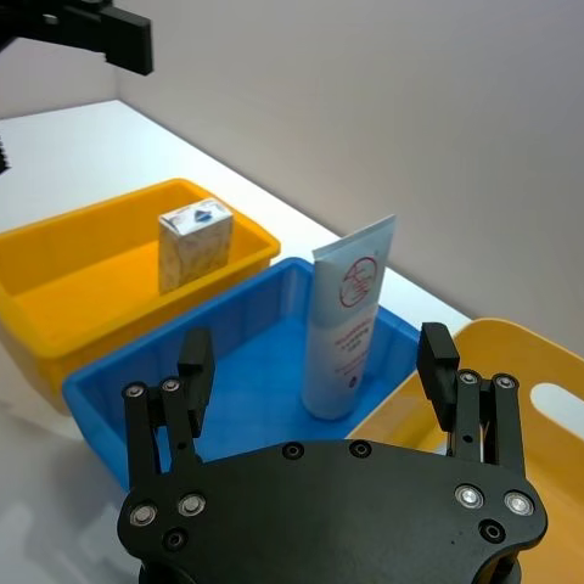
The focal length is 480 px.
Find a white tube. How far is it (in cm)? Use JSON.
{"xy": [351, 264], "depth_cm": 29.8}
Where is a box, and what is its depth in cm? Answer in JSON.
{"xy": [194, 246], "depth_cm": 43.3}
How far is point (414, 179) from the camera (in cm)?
50.7
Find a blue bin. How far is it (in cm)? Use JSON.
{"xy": [256, 321], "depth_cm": 46.2}
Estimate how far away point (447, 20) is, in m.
0.406
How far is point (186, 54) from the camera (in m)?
0.693
